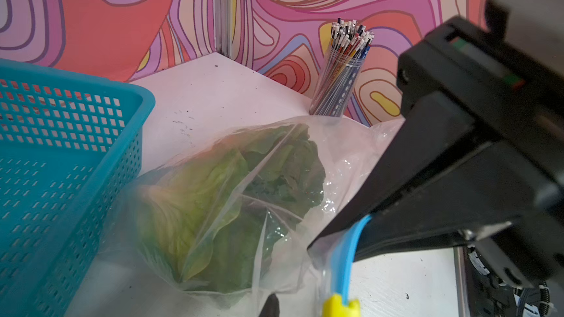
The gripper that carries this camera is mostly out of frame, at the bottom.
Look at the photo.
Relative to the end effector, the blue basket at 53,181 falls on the left.
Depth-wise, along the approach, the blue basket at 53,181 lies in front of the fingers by 0.196m.
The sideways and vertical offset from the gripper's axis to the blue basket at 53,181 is 0.325m left and 0.039m down.
